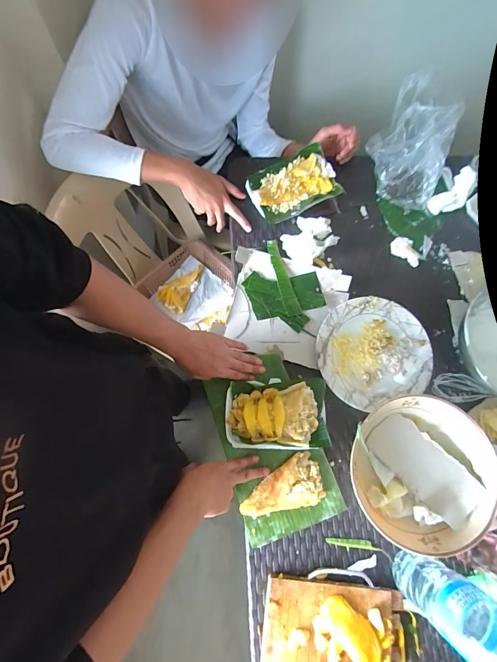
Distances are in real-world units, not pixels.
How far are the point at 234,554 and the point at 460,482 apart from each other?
3.148 feet

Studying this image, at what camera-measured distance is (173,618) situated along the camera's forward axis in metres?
1.162

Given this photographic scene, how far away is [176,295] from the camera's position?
38.52 inches

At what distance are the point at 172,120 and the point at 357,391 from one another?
73.7 centimetres

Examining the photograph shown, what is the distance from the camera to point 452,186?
0.702 meters

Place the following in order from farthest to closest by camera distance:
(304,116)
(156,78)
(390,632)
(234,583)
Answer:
(234,583), (304,116), (156,78), (390,632)

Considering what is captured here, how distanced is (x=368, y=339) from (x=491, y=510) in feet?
1.090

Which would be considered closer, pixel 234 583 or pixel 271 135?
pixel 271 135

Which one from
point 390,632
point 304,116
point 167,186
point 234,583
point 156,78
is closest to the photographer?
point 390,632

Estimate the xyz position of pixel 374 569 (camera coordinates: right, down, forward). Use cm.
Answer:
(21.0, 39.7, 54.3)

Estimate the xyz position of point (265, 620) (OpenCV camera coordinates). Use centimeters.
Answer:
(2.6, 45.5, 51.2)

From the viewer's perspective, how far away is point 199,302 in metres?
0.985

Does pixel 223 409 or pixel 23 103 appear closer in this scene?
pixel 223 409

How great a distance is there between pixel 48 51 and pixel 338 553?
3.481 ft

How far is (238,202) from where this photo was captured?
2.323ft

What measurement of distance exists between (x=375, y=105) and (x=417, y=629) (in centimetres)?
129.1

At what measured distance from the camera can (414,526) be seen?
54.5 cm

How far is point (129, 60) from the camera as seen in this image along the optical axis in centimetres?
58.5

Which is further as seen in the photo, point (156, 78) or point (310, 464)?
point (156, 78)

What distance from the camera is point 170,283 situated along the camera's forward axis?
3.237 ft

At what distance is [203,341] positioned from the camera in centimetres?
54.7

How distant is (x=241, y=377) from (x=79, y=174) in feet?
1.713

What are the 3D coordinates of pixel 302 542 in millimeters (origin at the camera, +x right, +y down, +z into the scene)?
(93, 363, 560)
